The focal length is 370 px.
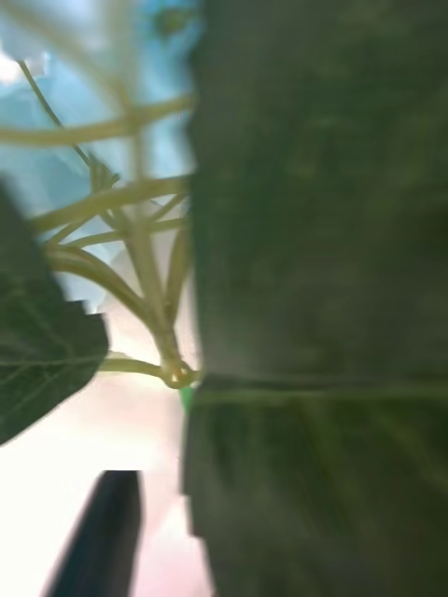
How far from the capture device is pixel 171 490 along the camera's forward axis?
0.434ft

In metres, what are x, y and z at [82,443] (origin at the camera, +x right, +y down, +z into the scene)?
(-0.049, 0.051, 0.127)

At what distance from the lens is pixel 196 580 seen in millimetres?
140

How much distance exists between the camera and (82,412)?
12.5 cm

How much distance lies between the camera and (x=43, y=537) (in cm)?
13.4

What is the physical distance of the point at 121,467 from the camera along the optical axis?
0.422ft

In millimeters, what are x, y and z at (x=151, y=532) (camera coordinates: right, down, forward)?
(-26, 87, 136)

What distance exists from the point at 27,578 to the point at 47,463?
0.05 metres

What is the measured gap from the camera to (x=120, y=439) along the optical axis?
0.13 meters

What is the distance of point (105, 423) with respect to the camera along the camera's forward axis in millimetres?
126

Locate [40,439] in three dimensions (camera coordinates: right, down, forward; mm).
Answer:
(-63, 49, 127)

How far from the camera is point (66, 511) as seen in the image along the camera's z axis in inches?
5.22

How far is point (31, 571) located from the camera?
0.14m

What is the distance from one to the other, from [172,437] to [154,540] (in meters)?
0.04

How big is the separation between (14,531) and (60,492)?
0.02 m
